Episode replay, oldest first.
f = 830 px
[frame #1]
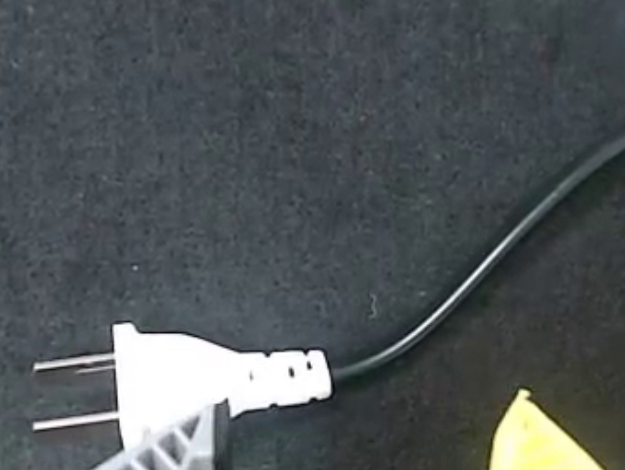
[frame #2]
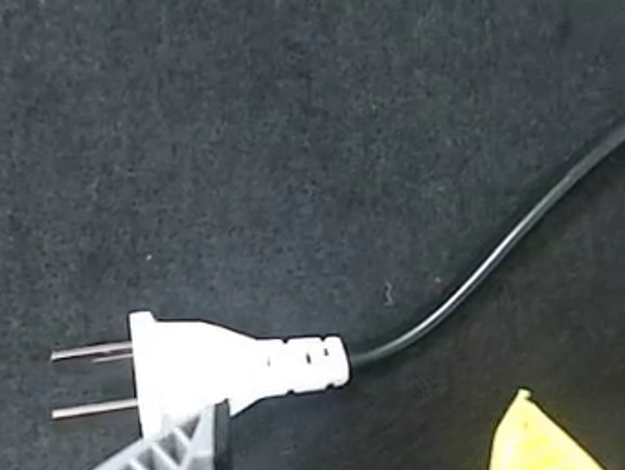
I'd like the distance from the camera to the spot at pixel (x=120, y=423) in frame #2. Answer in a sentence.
The depth of the spot at pixel (x=120, y=423) in frame #2 is 156 mm.
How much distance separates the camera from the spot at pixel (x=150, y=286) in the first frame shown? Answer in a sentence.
The distance between the camera and the spot at pixel (x=150, y=286) in the first frame shown comes out to 161 mm.
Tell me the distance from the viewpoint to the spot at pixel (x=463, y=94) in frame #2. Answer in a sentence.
The estimated depth of the spot at pixel (x=463, y=94) in frame #2 from the camera is 169 mm.
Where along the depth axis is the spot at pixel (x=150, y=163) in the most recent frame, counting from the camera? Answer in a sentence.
In camera coordinates, the spot at pixel (x=150, y=163) in the most recent frame has a depth of 166 mm.
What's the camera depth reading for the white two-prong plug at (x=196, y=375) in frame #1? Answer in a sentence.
The white two-prong plug at (x=196, y=375) in frame #1 has a depth from the camera of 147 mm.
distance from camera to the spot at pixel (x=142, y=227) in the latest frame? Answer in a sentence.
The spot at pixel (x=142, y=227) in the latest frame lies at roughly 164 mm from the camera.
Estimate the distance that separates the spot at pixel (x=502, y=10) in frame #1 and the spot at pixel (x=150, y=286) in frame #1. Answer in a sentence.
The vector from the spot at pixel (x=502, y=10) in frame #1 to the spot at pixel (x=150, y=286) in frame #1 has a length of 88 mm.
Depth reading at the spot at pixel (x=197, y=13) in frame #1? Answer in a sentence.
The spot at pixel (x=197, y=13) in frame #1 has a depth from the camera of 172 mm.
